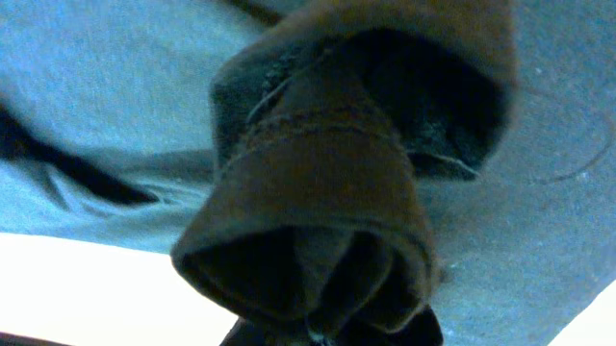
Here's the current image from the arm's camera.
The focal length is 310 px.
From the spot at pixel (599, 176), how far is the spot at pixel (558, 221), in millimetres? 27 millimeters
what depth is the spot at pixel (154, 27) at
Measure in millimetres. 111 millimeters
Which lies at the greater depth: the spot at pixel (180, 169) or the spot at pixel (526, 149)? The spot at pixel (180, 169)
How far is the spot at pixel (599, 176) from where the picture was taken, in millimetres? 139 millimeters
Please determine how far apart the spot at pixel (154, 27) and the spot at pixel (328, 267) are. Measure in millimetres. 103 millimeters
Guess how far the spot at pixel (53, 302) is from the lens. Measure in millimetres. 279 millimeters
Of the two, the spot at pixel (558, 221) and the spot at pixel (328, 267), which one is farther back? The spot at pixel (558, 221)
